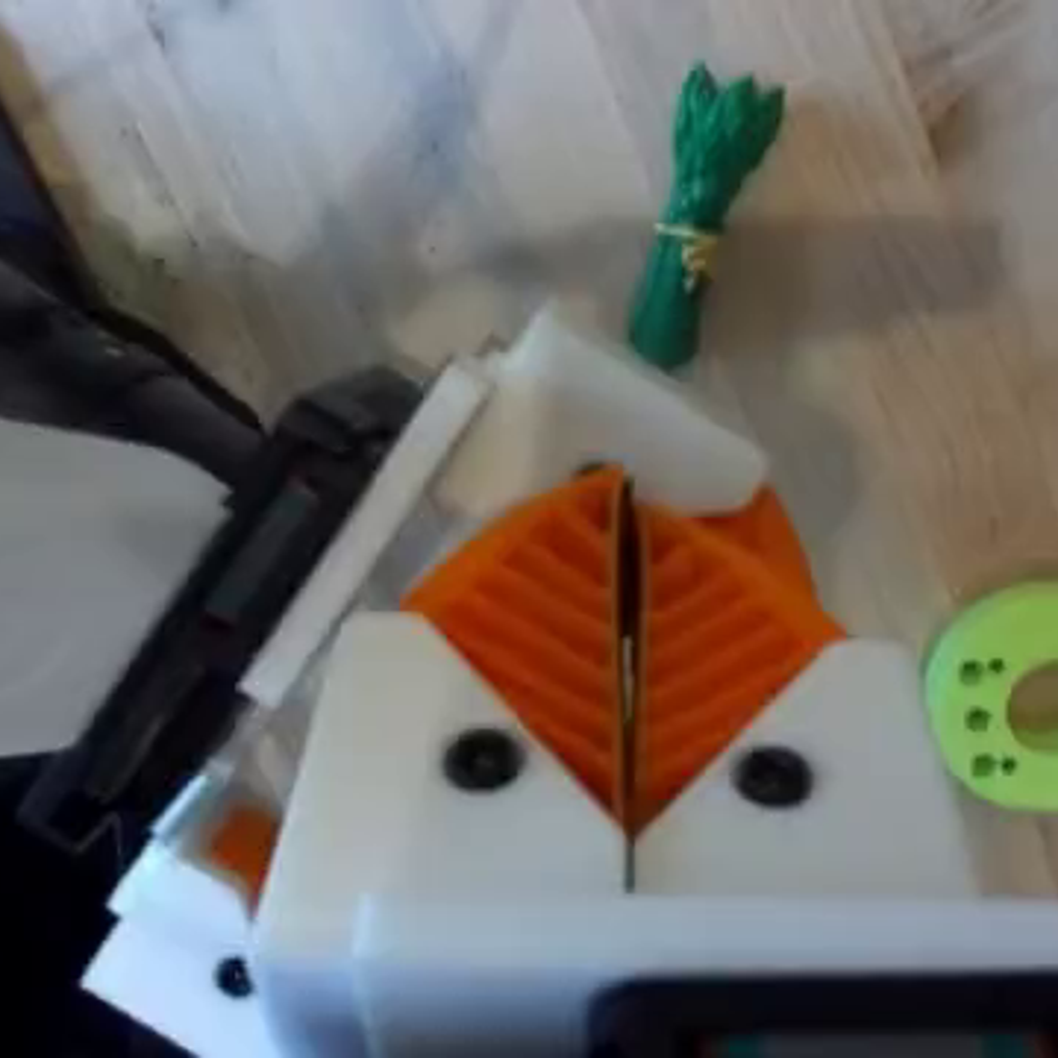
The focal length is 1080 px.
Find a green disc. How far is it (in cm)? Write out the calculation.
Pixel: (1047, 621)
Edges: (1053, 583), (1053, 809)
Span in the image = 809 - 583 = 226 px
True span ≈ 8.6 cm
Depth = focal length * true span / span in the image = 1080 * 8.6 / 226 = 41.1 cm
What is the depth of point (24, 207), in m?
0.373
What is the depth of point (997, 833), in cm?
42.3
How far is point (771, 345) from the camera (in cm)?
38.2
